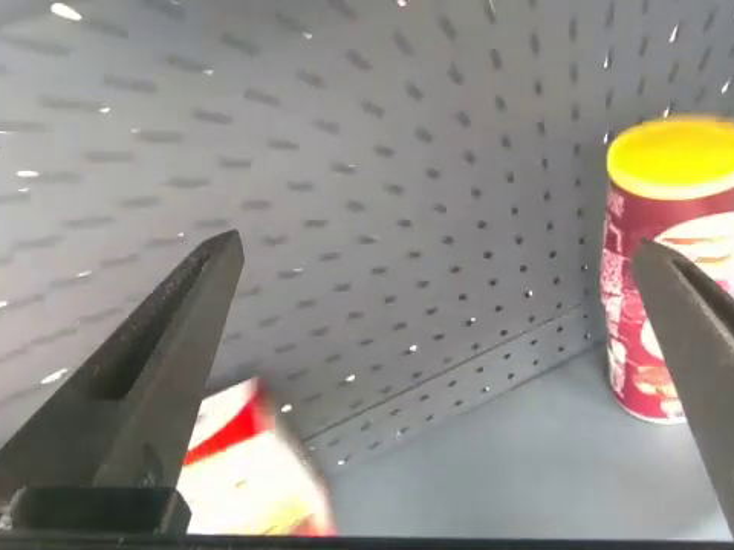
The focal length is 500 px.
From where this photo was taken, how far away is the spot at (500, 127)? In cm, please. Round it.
Its depth is about 29 centimeters.
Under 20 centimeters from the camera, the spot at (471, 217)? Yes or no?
No.
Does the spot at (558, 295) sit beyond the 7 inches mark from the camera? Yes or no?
Yes.
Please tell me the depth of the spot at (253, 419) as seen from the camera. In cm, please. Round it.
The depth is 31 centimeters.
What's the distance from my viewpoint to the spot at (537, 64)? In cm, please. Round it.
Maybe 27 centimeters.
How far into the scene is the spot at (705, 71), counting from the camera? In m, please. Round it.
Looks like 0.31 meters.
